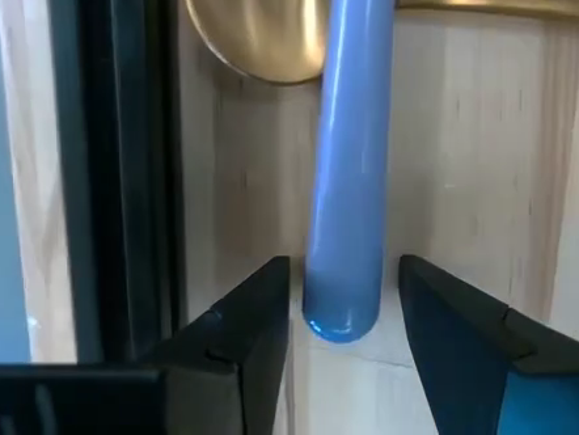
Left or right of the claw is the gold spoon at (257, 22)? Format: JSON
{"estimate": "left"}
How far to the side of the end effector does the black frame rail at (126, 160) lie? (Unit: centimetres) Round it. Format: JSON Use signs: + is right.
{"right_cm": -5}
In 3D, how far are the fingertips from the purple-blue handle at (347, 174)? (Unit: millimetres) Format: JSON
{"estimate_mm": 34}
